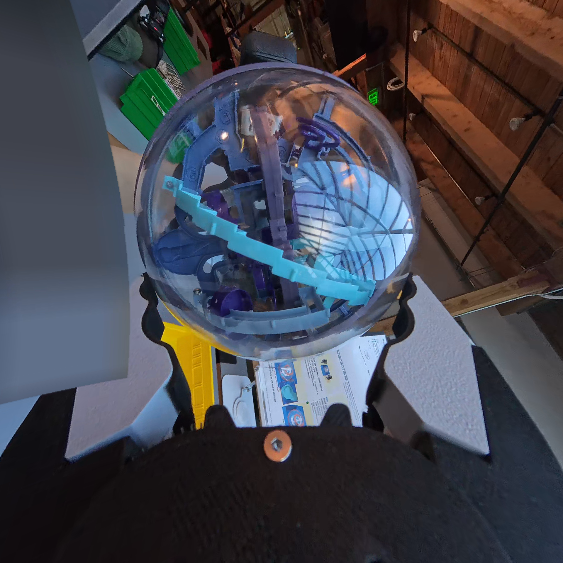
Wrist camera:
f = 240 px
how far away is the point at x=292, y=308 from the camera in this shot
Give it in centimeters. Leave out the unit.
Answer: 10.7
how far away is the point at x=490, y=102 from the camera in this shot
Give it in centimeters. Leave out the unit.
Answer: 283.9
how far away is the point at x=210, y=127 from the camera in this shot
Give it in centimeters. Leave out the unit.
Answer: 10.5
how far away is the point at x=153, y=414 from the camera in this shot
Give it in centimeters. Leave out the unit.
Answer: 6.2
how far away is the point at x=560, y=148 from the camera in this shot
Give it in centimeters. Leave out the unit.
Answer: 228.4
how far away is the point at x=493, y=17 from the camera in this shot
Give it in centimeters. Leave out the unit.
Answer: 216.8
